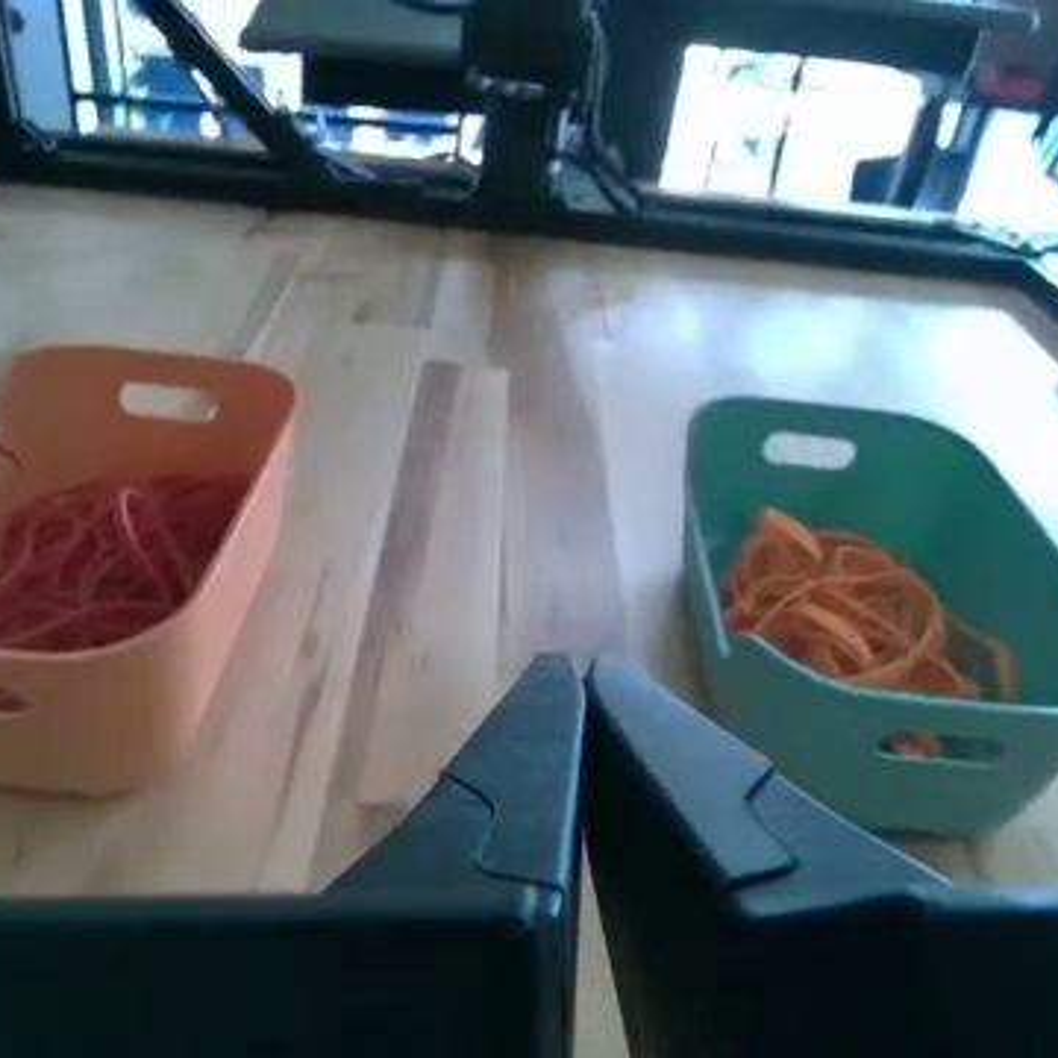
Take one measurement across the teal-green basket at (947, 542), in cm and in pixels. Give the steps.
True size ≈ 15.7 cm
Edges: (691, 428), (1046, 783)
Size in pixels = sqrt((1046 - 691)^2 + (783 - 428)^2) = 502 px
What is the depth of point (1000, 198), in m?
3.103
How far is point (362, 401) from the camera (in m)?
0.442
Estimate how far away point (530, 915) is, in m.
0.035
